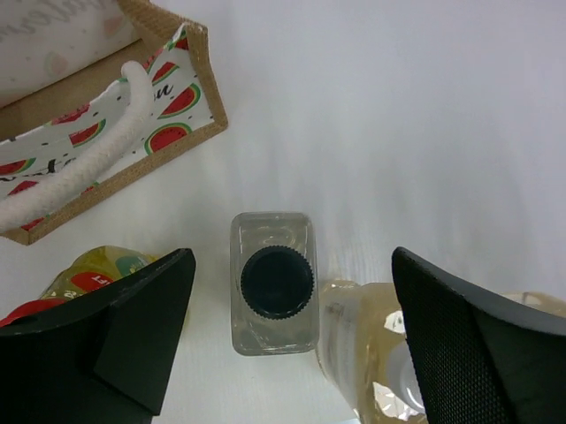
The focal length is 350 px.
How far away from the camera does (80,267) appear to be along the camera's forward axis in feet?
0.60

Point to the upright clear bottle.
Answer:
[275,283]

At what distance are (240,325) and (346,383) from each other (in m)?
0.09

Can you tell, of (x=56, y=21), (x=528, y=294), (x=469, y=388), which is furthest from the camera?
(x=56, y=21)

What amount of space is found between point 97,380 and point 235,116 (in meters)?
0.32

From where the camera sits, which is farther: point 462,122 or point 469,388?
point 462,122

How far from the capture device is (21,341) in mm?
54

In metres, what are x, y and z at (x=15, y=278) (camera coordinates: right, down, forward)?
(-0.247, 0.060, 0.310)

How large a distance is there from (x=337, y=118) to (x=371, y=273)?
0.17m

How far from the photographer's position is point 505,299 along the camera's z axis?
0.09 metres

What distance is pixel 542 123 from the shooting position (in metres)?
0.41

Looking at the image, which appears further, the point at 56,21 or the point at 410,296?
the point at 56,21

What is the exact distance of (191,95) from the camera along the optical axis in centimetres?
29.7

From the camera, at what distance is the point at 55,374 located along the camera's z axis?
62 millimetres

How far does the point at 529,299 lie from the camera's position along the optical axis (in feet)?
0.75

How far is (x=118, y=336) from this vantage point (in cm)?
8.4

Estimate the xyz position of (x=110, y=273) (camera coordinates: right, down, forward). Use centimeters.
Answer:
(-9.9, 3.4, 19.2)

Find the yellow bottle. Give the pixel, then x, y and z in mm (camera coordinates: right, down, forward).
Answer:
[93, 275], at (-101, 32, 178)

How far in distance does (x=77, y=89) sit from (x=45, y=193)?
0.947ft
